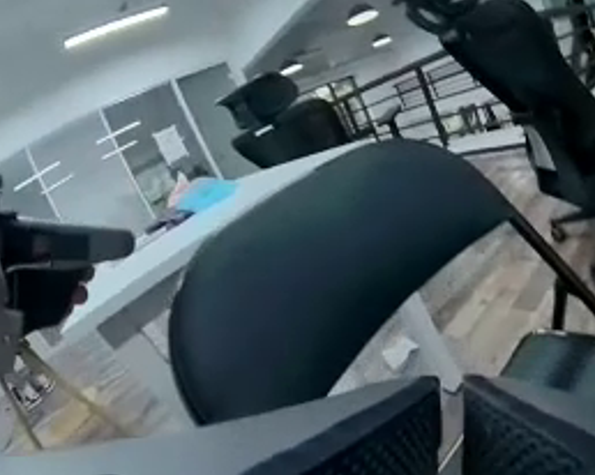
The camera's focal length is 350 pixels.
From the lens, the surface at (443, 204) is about 403 mm away.
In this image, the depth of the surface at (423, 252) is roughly 396 mm.
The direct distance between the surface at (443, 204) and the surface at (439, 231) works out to 36 mm.
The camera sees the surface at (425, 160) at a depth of 416 mm.
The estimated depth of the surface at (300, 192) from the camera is 392 mm.
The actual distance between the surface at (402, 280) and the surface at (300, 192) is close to 151 mm.
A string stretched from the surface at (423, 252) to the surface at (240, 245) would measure 205 mm.
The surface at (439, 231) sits 400 mm from the camera.
